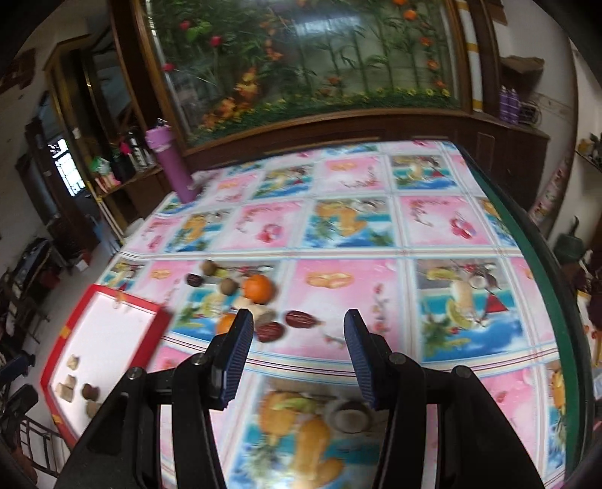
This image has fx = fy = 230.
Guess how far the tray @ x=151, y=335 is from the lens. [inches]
9.1
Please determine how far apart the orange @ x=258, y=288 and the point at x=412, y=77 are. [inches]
53.5
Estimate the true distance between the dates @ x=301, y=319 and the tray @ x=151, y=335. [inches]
7.4
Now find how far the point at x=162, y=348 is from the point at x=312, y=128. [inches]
46.8
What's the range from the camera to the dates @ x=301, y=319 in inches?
8.7
